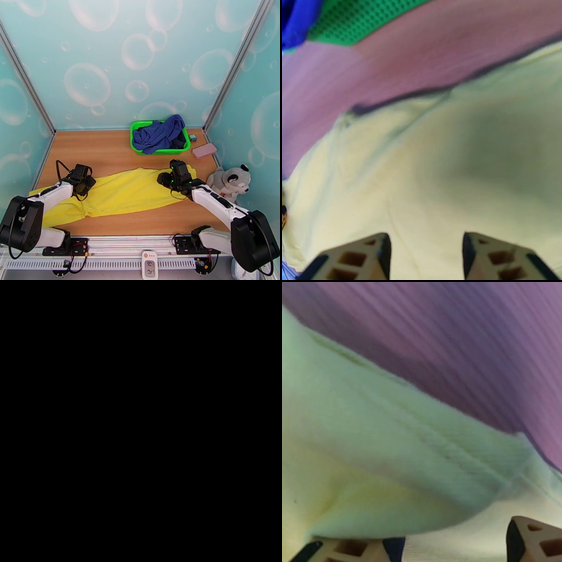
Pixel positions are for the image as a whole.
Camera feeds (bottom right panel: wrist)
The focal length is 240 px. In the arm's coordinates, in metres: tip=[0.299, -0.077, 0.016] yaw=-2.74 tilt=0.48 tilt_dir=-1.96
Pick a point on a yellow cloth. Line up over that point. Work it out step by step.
Yellow cloth: at (385, 464)
Where the gripper would land: (456, 520)
Error right in the image ≈ -0.028 m
Error up in the image ≈ 0.031 m
Image right, in the arm's axes = (cos(yaw), sin(yaw)) = (cos(-2.74), sin(-2.74)) = (-0.920, -0.391)
Image up, in the arm's axes = (-sin(yaw), cos(yaw)) = (0.391, -0.920)
Move = error right × image right + error up × image up = -0.028 × (-0.920, -0.391) + 0.031 × (0.391, -0.920) = (0.038, -0.018) m
Target = tip + move = (0.299, -0.077) + (0.038, -0.018) = (0.337, -0.095) m
Length of the move = √(0.038² + (-0.018)²) = 0.042 m
Lined up to begin with (within 0.02 m)? 0.042 ≥ 0.02, so no
